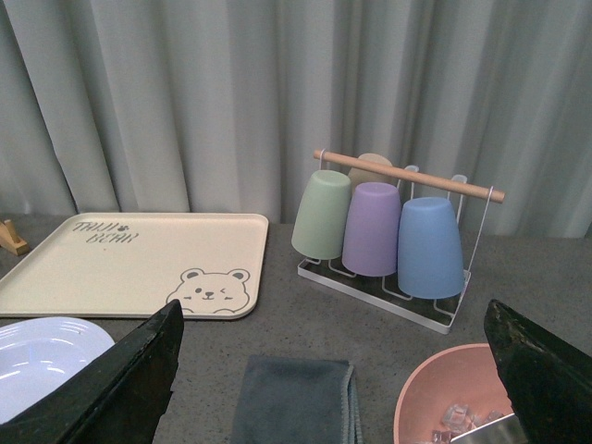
fingertip proximity the pink bowl located at x=435, y=393 or the folded grey cloth located at x=296, y=403: the pink bowl
